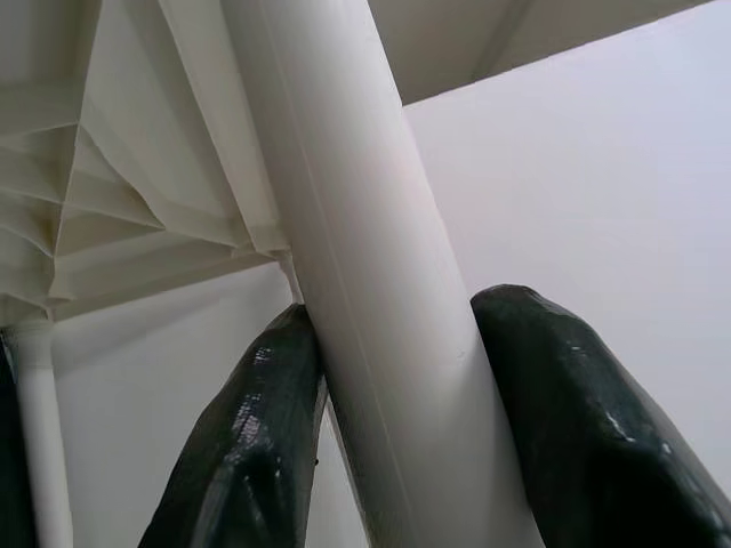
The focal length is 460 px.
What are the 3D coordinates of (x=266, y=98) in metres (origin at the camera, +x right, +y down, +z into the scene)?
(-0.017, -0.031, 0.083)

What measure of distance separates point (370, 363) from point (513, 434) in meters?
0.025

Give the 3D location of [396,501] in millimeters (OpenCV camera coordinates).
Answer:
(6, 37, 72)

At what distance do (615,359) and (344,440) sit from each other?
0.046 meters

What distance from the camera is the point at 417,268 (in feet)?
0.255

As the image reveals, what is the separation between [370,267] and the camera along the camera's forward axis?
77mm

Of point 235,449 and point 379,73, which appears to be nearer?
point 235,449

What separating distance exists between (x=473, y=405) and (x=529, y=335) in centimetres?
1.4

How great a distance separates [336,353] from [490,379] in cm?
2.6

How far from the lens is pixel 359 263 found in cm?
7.7

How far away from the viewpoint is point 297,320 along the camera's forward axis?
8.2 centimetres

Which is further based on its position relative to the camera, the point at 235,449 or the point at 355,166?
the point at 355,166

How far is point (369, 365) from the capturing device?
0.075 m

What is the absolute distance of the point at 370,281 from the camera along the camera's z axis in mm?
77

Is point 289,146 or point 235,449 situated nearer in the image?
point 235,449

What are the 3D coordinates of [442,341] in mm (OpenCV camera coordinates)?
(13, 12, 74)

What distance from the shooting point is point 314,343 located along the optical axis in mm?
79

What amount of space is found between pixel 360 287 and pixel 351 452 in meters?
0.029

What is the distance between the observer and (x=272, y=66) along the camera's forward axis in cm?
8.1

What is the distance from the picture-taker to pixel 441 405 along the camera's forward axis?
0.234 ft

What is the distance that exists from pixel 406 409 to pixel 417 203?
35mm
